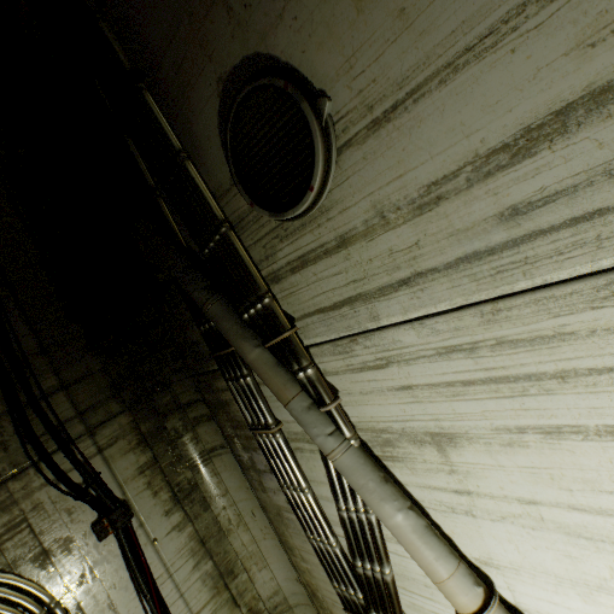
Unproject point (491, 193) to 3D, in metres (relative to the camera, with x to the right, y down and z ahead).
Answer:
(0.77, -0.47, 1.72)

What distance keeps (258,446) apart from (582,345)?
3153mm

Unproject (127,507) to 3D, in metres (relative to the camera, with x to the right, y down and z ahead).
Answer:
(-1.96, 2.18, 3.97)

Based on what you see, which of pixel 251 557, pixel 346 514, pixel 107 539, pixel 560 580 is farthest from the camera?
pixel 251 557

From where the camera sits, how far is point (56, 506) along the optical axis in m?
3.63

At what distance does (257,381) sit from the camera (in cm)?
354

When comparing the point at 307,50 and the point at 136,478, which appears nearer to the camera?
the point at 307,50

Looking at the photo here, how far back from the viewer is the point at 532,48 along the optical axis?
1.47 m

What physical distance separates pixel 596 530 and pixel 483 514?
0.58m

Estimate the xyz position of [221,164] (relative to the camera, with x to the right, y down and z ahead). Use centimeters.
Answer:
(-61, -100, 272)

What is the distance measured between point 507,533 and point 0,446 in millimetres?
4305

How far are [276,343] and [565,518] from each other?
76.2 inches

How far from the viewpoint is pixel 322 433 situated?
2.76 metres

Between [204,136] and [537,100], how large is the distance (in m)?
2.03

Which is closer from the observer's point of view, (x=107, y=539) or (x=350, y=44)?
(x=350, y=44)

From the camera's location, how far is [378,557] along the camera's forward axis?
3.10m

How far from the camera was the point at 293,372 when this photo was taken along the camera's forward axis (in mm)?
2859

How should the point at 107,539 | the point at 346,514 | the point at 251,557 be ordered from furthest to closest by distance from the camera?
the point at 251,557 > the point at 107,539 > the point at 346,514

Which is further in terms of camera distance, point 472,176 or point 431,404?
point 431,404

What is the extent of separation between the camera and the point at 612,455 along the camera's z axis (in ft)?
5.97

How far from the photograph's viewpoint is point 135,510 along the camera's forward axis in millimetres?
4081

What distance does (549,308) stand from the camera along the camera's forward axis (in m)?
1.75

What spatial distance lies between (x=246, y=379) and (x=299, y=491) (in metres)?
1.22
